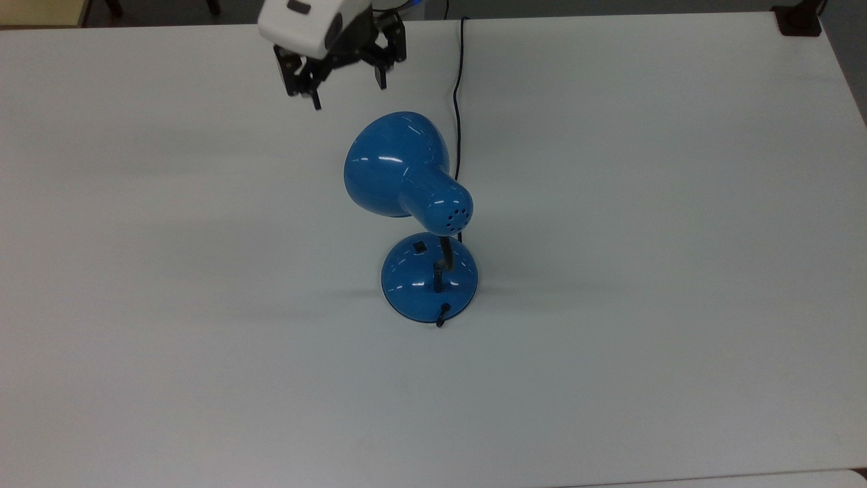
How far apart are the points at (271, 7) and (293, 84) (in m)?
0.141
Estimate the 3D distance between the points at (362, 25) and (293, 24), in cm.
9.0
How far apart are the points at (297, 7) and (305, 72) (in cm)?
16.1
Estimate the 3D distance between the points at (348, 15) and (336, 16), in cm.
2.3
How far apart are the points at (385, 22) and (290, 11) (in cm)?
15.1
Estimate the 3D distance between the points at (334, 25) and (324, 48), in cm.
2.3
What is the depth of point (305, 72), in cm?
68.9
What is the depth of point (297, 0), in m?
0.531
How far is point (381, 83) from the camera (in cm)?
73.4
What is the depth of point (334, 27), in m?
0.545
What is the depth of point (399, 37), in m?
0.671
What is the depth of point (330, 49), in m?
0.613
